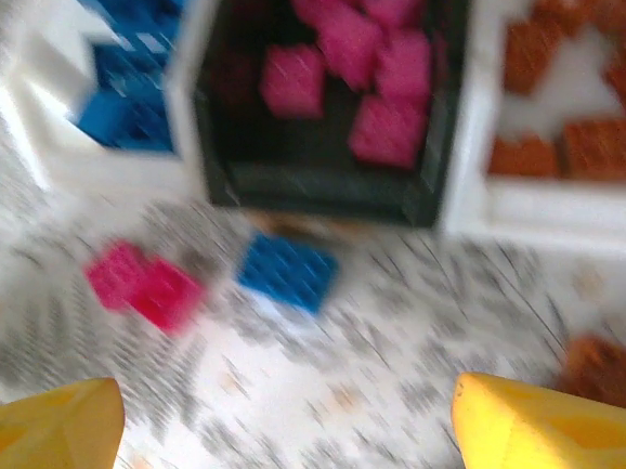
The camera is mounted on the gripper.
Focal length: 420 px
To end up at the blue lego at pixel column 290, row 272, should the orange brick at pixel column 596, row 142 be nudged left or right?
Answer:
Left.
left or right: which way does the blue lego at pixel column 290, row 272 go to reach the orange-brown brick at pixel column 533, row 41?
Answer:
Right.
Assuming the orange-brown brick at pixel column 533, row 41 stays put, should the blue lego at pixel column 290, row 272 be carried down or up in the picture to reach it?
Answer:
Up.
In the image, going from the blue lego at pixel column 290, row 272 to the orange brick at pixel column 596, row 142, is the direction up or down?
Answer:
Up.
